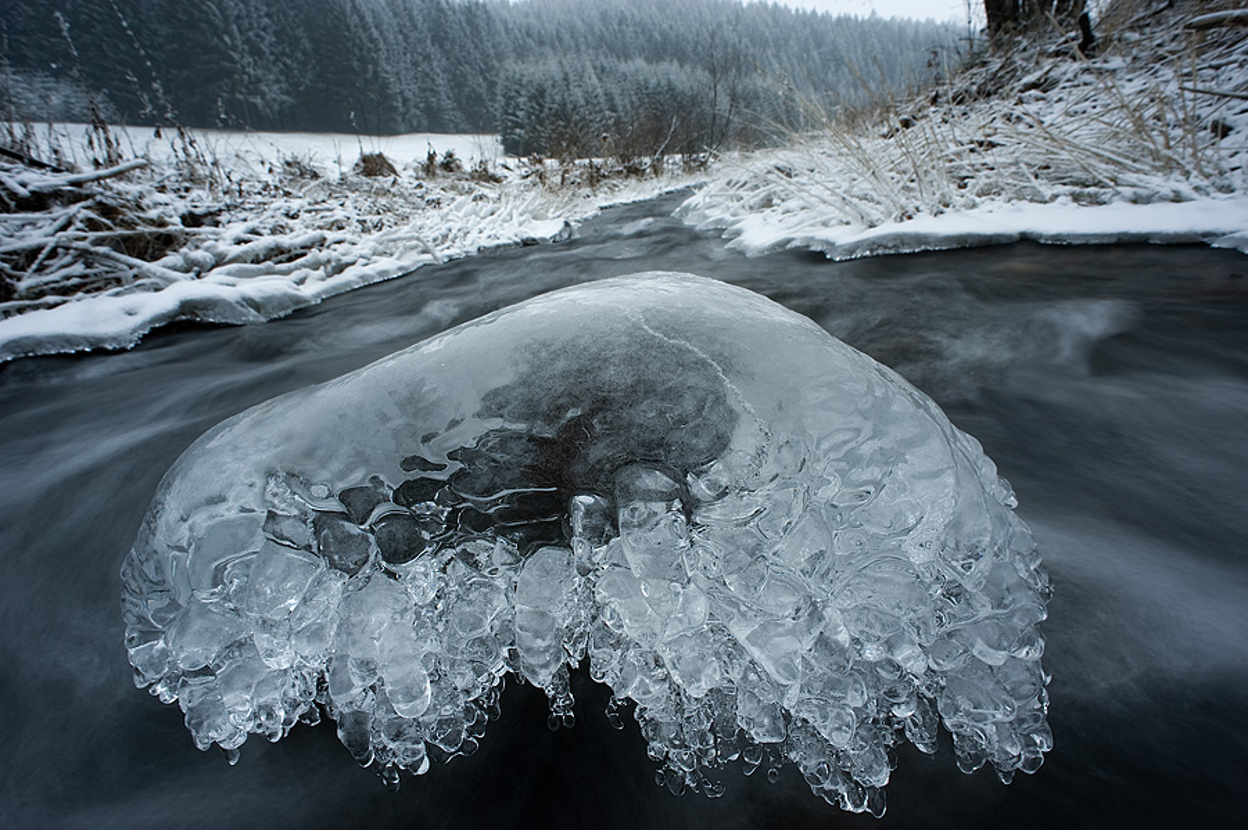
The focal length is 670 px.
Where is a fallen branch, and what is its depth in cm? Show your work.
Pixel: (86, 176)
Edge pixels: (27, 189), (146, 162)
Apparent size = sqrt((146 - 27)^2 + (189 - 162)^2) = 122 px
Real size: about 80.0 cm
Distance from the camera = focal length * real size / apparent size = 670 * 80.0 / 122 = 439.3 cm
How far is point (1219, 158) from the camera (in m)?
4.08
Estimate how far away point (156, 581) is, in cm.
159.5
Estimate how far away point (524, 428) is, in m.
1.63
